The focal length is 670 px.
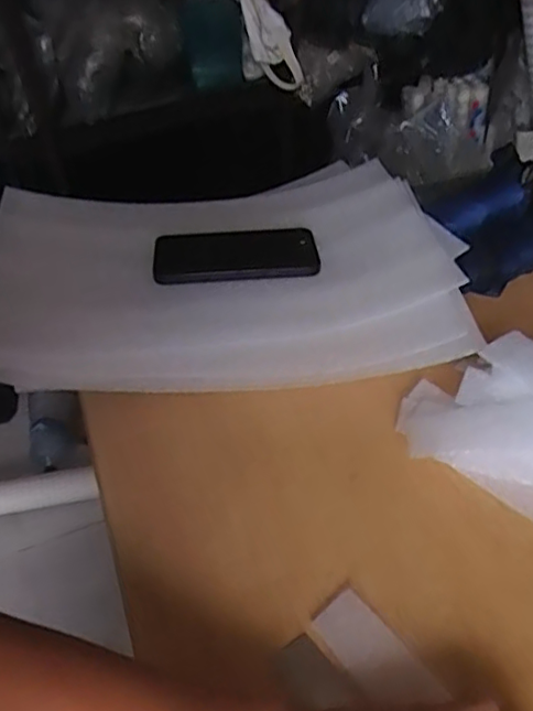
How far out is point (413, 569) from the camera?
17.10 inches

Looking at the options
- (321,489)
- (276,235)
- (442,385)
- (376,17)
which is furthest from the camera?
(376,17)

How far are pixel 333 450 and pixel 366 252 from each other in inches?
8.29

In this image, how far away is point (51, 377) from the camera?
1.717 ft

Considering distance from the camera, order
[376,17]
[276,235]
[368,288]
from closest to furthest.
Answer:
[368,288], [276,235], [376,17]

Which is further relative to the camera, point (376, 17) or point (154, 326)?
point (376, 17)

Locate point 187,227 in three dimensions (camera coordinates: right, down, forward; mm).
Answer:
(-80, -129, 676)

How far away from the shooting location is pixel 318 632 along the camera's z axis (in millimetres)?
410

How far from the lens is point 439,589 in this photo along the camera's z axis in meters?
0.423

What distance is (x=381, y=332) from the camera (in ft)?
1.810

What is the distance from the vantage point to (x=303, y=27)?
137.9 cm

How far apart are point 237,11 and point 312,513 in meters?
1.111

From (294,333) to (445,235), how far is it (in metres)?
0.179

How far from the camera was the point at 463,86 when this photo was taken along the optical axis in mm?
1421

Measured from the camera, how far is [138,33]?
1238mm

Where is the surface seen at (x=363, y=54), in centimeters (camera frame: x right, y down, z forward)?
(19.9, -61.6, 136.8)

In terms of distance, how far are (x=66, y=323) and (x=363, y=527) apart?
0.293 m

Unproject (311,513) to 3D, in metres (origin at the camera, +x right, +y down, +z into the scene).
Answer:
(0.031, 0.109, 0.470)

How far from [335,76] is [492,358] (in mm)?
1015

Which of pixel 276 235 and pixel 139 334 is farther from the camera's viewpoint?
pixel 276 235

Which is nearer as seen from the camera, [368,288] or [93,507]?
[368,288]

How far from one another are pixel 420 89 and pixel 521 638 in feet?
4.179

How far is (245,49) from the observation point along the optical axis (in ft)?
4.264
